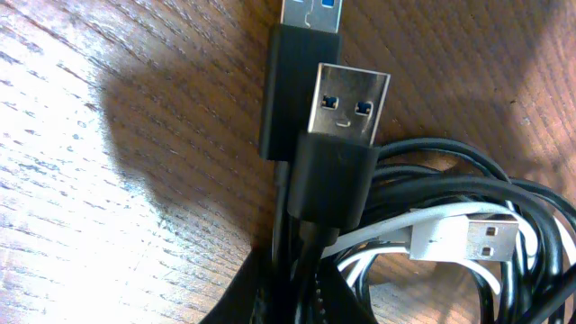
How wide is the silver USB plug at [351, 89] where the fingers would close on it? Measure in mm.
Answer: About 13 mm
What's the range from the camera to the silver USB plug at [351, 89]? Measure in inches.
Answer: About 2.1 in
